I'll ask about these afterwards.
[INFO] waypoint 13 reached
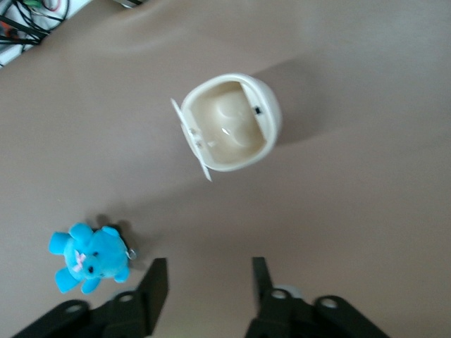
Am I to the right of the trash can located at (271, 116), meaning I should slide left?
No.
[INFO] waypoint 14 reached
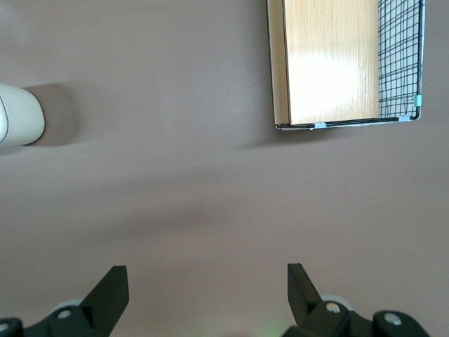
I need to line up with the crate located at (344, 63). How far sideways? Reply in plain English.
For the fingers to line up with the crate located at (344, 63), the hand should shift 20.9 centimetres right.
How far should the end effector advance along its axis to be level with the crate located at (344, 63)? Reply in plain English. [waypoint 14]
The approach depth from the fingertips to the crate located at (344, 63) is about 33.8 centimetres.
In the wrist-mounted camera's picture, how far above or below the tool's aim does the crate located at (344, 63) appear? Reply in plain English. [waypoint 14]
Seen from the wrist camera, the crate located at (344, 63) sits off the gripper axis vertically, at 19.4 centimetres up.
